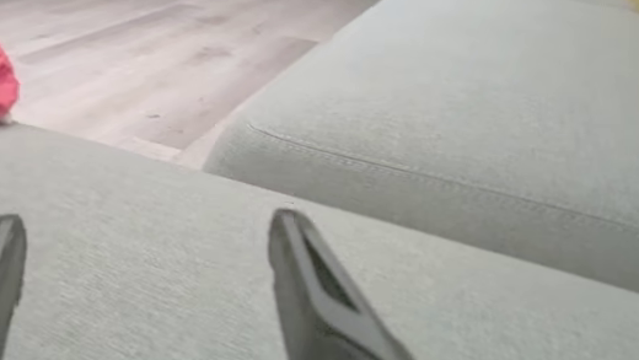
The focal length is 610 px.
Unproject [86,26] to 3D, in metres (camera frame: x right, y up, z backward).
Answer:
(-0.851, 0.583, -2.142)

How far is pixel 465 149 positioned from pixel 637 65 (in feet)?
1.395

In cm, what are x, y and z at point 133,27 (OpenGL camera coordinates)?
(-69.4, 58.8, -223.3)

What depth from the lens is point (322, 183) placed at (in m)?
0.543

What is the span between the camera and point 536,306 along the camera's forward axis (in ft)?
0.991

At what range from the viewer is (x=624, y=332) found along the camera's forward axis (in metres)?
0.299

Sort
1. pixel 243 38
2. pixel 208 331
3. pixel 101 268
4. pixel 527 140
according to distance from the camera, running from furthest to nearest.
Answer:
1. pixel 243 38
2. pixel 527 140
3. pixel 101 268
4. pixel 208 331

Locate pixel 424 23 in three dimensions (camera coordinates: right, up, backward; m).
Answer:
(0.144, 0.226, -0.959)

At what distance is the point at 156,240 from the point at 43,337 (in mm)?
85

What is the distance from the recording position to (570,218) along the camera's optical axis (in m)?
0.521

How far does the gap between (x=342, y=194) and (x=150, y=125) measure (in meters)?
0.947

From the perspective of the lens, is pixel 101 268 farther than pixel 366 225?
No

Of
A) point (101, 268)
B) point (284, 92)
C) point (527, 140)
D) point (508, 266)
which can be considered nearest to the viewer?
point (101, 268)

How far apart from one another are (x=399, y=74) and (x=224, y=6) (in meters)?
2.292

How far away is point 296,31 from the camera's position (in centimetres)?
249.5

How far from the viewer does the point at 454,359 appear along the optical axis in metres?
0.244

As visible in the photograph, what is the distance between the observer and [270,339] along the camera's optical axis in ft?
0.749

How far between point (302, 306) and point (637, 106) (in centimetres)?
67.8

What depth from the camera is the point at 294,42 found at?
7.645 ft

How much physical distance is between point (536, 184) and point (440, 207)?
72 mm

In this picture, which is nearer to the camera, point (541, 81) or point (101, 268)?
point (101, 268)

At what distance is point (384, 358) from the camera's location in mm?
78

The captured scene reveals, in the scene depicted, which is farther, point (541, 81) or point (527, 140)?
point (541, 81)
